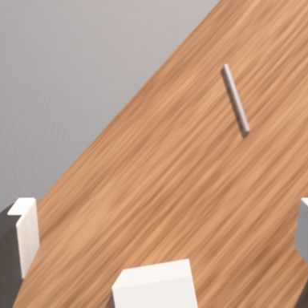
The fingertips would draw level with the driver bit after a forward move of 11 centimeters.
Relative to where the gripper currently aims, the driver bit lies 5 centimeters right and 3 centimeters up.
